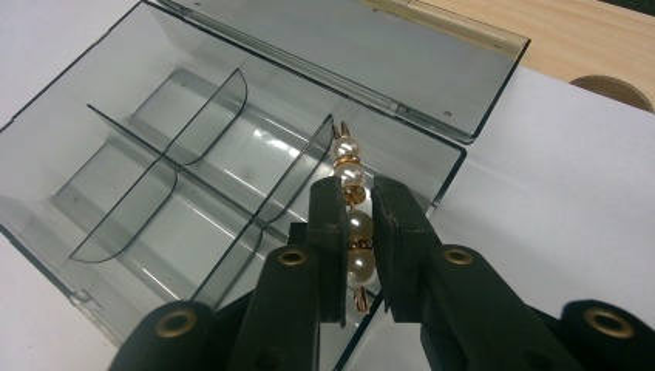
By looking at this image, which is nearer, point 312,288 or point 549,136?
point 312,288

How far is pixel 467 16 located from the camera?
0.711ft

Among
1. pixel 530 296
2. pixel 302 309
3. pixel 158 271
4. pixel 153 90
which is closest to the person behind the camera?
pixel 302 309

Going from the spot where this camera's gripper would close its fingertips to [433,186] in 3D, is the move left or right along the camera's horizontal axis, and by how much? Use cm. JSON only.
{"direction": "right", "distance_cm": 4.1}

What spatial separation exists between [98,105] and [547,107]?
0.782 feet

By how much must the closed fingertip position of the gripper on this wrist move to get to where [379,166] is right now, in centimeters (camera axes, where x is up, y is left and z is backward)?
(1.6, -1.7, -5.4)

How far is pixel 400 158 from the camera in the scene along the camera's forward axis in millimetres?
162

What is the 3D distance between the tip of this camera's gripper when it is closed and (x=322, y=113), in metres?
0.071

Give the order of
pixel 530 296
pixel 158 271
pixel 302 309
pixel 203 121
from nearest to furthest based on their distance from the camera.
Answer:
pixel 302 309 < pixel 530 296 < pixel 158 271 < pixel 203 121

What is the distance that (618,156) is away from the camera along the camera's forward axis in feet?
0.514

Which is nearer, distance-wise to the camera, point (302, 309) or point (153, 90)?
point (302, 309)

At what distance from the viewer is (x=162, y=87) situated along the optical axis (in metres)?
0.207

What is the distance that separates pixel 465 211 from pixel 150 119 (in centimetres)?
18.1

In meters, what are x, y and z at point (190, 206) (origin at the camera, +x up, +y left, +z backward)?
(-0.011, 0.070, -0.173)

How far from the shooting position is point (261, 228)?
0.158 m

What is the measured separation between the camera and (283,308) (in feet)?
0.188

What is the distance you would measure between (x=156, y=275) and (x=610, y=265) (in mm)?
202

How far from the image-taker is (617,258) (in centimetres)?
14.0

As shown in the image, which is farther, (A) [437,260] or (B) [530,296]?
(B) [530,296]

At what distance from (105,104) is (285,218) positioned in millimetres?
122

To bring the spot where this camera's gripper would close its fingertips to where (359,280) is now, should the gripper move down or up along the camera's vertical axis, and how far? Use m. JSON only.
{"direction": "down", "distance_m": 0.020}

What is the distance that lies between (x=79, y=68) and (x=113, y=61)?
0.057 ft

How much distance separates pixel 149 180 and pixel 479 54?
0.644ft

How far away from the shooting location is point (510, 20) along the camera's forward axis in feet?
0.709

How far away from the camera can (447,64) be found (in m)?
0.190

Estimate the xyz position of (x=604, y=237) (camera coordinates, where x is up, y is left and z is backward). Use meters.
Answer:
(-0.023, -0.120, -0.144)

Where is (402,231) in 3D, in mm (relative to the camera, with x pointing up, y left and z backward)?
(-10, -17, -75)
